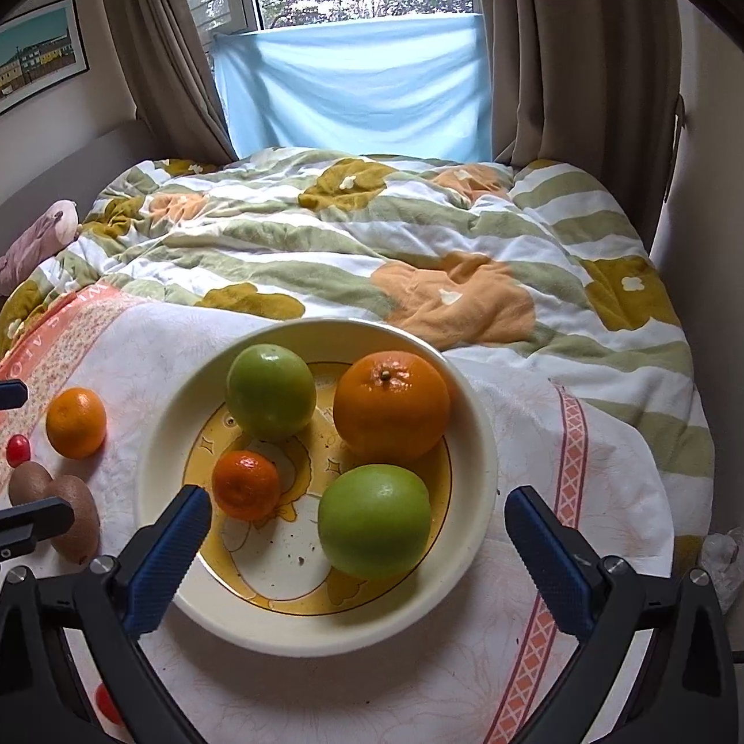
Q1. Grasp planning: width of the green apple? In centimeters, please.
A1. roughly 5.1 centimeters

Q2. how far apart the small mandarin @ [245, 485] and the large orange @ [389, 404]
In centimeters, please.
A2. roughly 7.9 centimeters

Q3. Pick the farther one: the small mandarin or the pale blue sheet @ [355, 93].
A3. the pale blue sheet

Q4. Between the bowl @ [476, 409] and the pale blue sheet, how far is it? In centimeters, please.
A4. roughly 139.0 centimeters

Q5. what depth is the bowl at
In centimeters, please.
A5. roughly 17.4 centimeters

